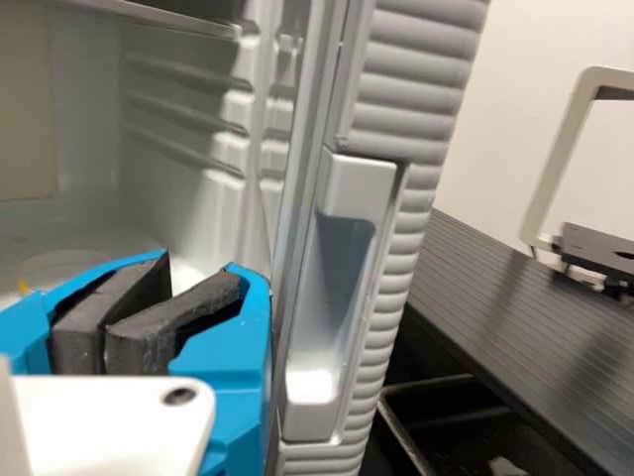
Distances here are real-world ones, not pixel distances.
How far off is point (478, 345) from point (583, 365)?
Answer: 88 mm
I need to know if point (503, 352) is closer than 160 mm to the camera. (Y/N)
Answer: N
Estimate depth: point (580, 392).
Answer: 325 mm
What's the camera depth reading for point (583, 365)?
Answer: 357 mm
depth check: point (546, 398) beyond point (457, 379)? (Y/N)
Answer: N
